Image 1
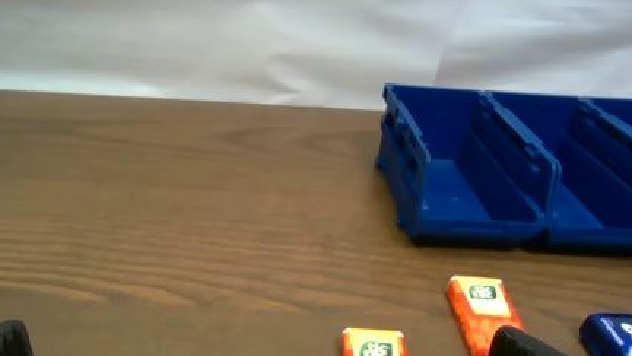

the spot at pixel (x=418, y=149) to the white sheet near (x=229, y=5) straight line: 304 mm
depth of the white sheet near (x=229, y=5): 552 mm
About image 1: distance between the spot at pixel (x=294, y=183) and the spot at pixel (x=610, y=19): 429 mm
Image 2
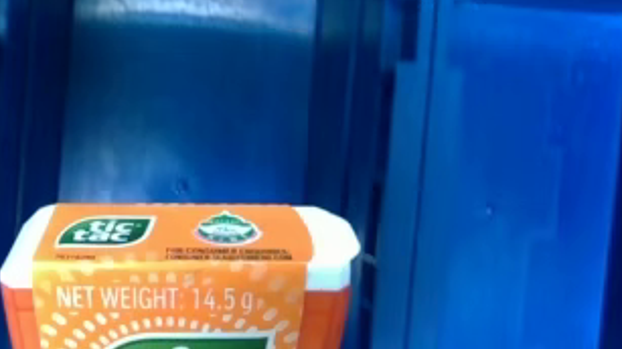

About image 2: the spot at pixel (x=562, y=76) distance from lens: 236 mm
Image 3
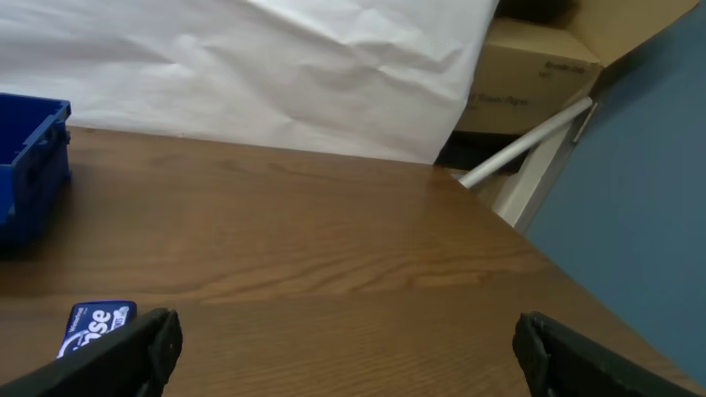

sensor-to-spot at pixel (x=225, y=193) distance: 466 mm
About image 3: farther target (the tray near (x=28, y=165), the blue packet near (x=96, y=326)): the tray
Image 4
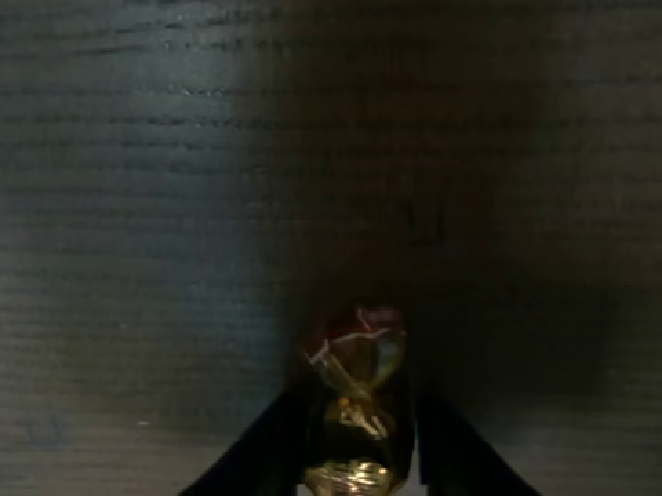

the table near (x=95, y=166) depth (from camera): 80 mm
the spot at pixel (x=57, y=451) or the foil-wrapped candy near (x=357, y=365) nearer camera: the foil-wrapped candy near (x=357, y=365)
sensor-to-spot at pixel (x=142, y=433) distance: 105 mm
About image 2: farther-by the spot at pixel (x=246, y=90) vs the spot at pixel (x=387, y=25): 67 mm
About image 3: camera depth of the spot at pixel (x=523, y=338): 97 mm
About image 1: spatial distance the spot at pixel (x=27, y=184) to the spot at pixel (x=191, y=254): 186 mm
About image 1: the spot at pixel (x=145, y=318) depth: 302 mm
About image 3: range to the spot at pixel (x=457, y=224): 570 mm
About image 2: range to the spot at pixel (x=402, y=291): 143 mm
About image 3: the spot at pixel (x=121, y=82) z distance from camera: 496 mm
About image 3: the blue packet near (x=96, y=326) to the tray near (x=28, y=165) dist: 155 mm
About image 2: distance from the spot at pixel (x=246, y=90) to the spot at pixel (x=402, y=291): 99 mm
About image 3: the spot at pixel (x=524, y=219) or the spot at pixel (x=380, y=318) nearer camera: the spot at pixel (x=380, y=318)
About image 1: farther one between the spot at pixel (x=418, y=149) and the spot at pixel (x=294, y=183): the spot at pixel (x=294, y=183)
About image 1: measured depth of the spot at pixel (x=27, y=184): 409 mm
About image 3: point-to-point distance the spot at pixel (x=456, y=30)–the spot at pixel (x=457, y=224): 332 mm
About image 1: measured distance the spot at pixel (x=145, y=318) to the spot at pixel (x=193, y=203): 135 mm
